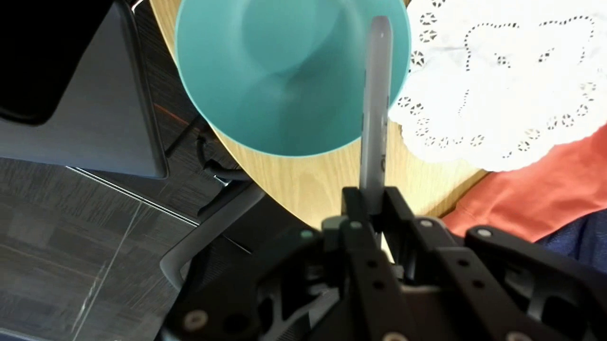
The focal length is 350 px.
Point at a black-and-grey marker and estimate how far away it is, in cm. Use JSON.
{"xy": [377, 104], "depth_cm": 14.8}
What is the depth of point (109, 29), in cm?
48.7
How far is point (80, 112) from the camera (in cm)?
57.8
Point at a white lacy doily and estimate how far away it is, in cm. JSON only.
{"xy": [512, 109], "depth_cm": 34.6}
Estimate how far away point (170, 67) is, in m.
1.01
